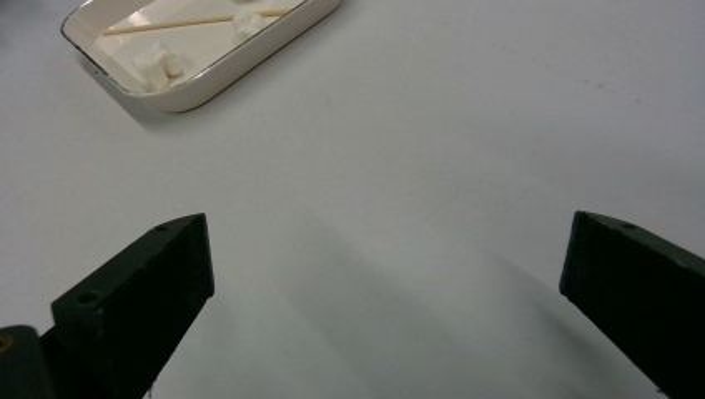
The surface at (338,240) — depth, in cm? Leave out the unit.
13.0
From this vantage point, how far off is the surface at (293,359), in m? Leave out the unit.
0.110
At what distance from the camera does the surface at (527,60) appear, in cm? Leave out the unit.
16.7
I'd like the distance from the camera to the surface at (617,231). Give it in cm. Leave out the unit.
7.2
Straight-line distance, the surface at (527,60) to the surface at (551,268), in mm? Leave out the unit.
104
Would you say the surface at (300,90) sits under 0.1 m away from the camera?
No
